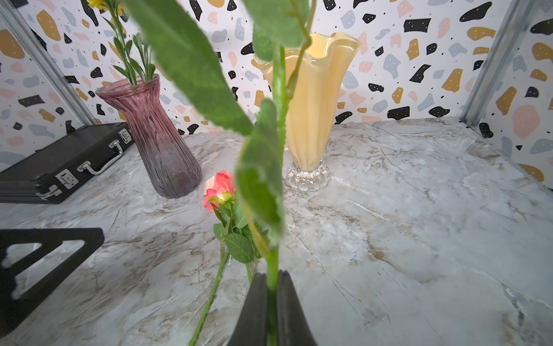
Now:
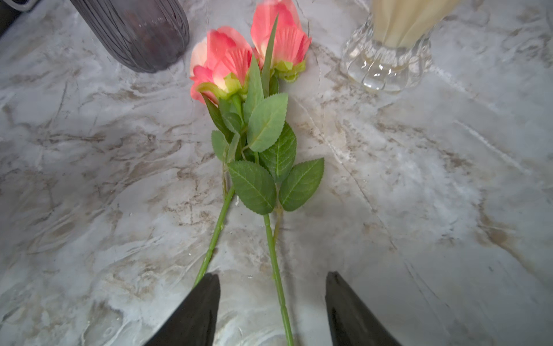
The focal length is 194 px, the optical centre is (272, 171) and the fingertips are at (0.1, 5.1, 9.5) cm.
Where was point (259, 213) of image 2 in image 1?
[242, 262]
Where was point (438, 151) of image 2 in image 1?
[341, 216]
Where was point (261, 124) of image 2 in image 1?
[243, 212]
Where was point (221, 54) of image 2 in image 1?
[221, 182]
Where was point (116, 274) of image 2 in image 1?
[141, 328]
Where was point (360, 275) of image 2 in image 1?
[307, 293]
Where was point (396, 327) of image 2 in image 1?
[332, 321]
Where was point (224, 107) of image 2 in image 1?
[222, 208]
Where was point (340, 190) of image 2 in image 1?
[291, 245]
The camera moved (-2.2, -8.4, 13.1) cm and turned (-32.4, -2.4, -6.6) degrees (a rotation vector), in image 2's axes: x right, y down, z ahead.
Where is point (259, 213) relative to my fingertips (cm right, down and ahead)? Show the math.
Match in image 1: (242, 262)
Lens distortion: small, but non-square pixels can throw off triangulation
Depth by eye ≈ 16.4 cm
Right of the camera ≈ -1.1 cm
Down from the camera ≈ 3.3 cm
Offset = (right, down, depth) − fingertips = (-1.1, 3.3, 16.4) − (0.1, 5.1, 9.5) = (-1.2, -1.8, 6.9) cm
If I closed now, would that point be between the fingertips? no
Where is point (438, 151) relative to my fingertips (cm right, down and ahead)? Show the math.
Match in image 1: (341, 216)
Lens distortion: small
Without the rotation = (341, 216) rotated by (32.4, 2.4, 6.6) degrees = (353, 112)
Disparity in x = 353 − 438 = -85 px
Pixels from centre = 353 − 272 = 81 px
Depth = (focal length × move right − pixels from centre × move ahead) / disparity = (194 × (-2.2) − 81 × 13.1) / (-85) = (-426.8 − 1061.1) / (-85) = -1487.9 / (-85) = 17.5 cm
Right of the camera = (x − centre x) × depth / focal length = (438 − 272) × 17.5 / 194 = 15.0 cm
Down from the camera = (y − centre y) × depth / focal length = (151 − 171) × 17.5 / 194 = -1.8 cm
Offset = (right, down, depth) − fingertips = (15.0, -1.8, 17.5) − (0.1, 5.1, 9.5) = (14.9, -6.9, 8.0) cm
If I closed now, would that point be between the fingertips? no
